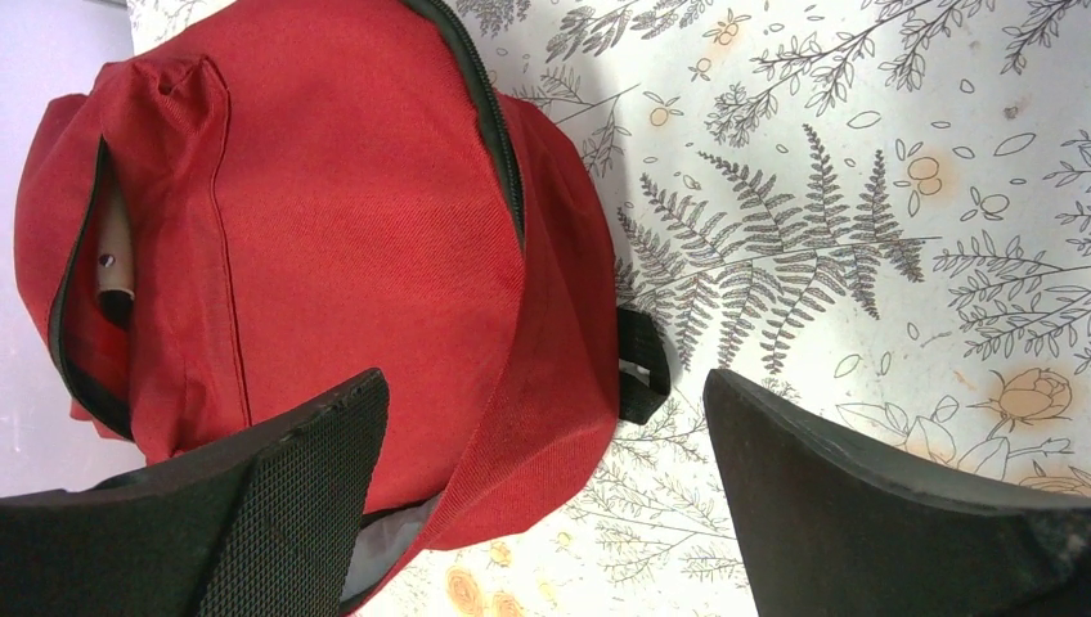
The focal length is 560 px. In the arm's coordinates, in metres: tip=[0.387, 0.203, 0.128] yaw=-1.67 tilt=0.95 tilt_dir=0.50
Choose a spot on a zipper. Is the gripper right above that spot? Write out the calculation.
Zipper: at (512, 196)
Spot straight below the gripper: (723, 325)
Error right in the picture ≈ -0.050 m
Error up in the picture ≈ 0.053 m
Picture right, in the arm's axes = (cos(yaw), sin(yaw)) = (cos(-1.67), sin(-1.67)) = (-0.099, -0.995)
Picture up, in the arm's axes = (-sin(yaw), cos(yaw)) = (0.995, -0.099)
Move = error right × picture right + error up × picture up = -0.050 × (-0.099, -0.995) + 0.053 × (0.995, -0.099) = (0.058, 0.045) m
Goal = tip + move = (0.387, 0.203) + (0.058, 0.045) = (0.445, 0.248) m
Distance to move = √(0.058² + 0.045²) = 0.073 m
Lined up (within 0.02 m)? 0.073 ≥ 0.02, so no
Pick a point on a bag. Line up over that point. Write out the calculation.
Bag: at (339, 224)
Spot straight below the gripper: (723, 325)
Error right in the picture ≈ -0.146 m
Error up in the picture ≈ 0.045 m
Picture right, in the arm's axes = (cos(yaw), sin(yaw)) = (cos(-1.67), sin(-1.67)) = (-0.099, -0.995)
Picture up, in the arm's axes = (-sin(yaw), cos(yaw)) = (0.995, -0.099)
Move = error right × picture right + error up × picture up = -0.146 × (-0.099, -0.995) + 0.045 × (0.995, -0.099) = (0.059, 0.141) m
Goal = tip + move = (0.387, 0.203) + (0.059, 0.141) = (0.446, 0.344) m
Distance to move = √(0.059² + 0.141²) = 0.153 m
Lined up before moving (within 0.02 m)? 0.153 ≥ 0.02, so no
